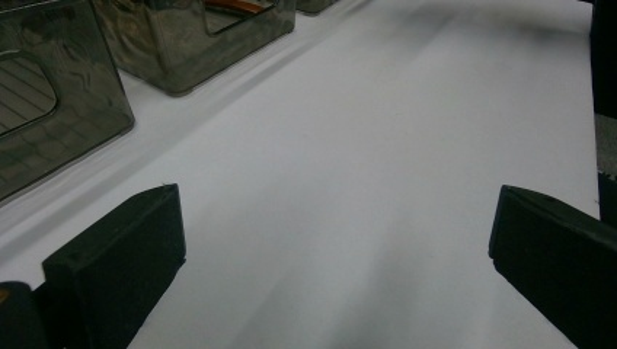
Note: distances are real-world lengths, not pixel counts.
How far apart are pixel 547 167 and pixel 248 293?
203mm

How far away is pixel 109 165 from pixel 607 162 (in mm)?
318

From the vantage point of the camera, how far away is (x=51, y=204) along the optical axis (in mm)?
156

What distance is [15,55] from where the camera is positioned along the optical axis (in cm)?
13.1

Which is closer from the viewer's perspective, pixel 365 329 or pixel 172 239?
pixel 172 239

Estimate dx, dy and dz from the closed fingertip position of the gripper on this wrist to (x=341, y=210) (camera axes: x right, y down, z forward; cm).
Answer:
(0.8, 1.1, 5.5)

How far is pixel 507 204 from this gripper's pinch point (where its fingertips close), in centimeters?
5.3

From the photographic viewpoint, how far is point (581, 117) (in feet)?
0.812

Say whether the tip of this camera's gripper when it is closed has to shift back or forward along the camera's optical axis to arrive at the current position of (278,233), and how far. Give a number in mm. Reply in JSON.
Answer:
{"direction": "forward", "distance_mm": 43}

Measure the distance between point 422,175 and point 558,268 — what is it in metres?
0.123

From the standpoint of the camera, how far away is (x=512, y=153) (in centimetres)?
21.1

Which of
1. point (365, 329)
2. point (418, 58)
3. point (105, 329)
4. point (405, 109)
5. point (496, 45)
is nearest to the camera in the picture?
point (105, 329)

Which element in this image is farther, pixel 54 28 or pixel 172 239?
pixel 54 28

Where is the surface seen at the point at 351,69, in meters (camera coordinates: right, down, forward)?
(0.036, -0.089, 0.265)

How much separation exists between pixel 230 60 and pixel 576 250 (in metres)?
0.238

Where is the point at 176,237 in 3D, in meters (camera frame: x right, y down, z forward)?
(-0.034, 0.016, 0.082)

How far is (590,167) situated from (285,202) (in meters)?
0.204

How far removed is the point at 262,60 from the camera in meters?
0.262

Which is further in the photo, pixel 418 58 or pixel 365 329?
pixel 418 58

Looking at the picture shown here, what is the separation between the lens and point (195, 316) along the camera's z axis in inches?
5.01

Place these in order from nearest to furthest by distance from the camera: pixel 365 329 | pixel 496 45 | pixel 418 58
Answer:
pixel 365 329, pixel 418 58, pixel 496 45

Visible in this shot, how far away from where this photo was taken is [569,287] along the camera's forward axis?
0.223 ft

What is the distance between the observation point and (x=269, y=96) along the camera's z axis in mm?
230

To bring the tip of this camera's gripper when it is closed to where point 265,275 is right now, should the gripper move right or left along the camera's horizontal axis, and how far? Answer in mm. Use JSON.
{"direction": "left", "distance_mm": 29}

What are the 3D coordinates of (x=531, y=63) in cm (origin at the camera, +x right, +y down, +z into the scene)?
(21.4, -10.8, 30.1)

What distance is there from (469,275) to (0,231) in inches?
8.60

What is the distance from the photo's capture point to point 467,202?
0.588 ft
